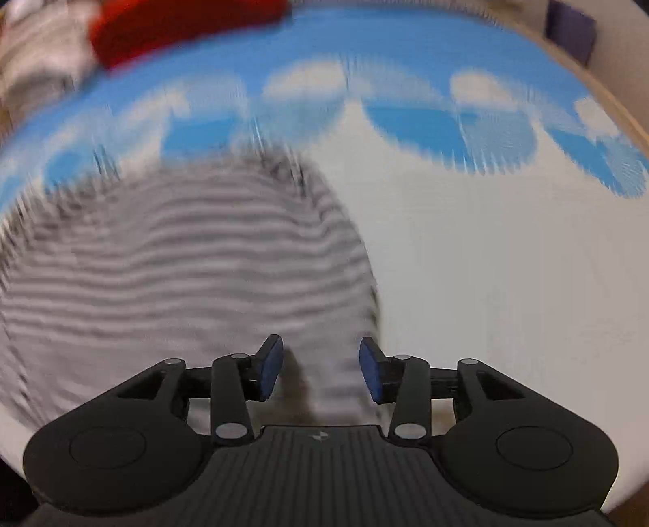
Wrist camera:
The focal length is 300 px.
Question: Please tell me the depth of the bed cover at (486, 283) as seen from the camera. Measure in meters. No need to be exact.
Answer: 0.22 meters

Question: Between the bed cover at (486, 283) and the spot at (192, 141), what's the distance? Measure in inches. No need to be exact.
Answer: 14 inches

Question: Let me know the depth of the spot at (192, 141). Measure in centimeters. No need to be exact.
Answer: 33 centimeters

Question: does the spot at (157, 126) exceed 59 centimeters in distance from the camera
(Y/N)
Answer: N

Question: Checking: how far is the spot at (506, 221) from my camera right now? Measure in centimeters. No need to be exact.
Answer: 25 centimeters

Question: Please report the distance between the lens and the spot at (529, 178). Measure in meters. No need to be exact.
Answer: 0.27 meters

